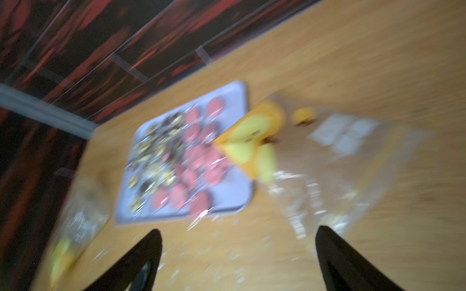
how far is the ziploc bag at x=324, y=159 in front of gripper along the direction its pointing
Still 10 centimetres.
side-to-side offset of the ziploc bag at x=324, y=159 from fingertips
Just about 10 centimetres right.
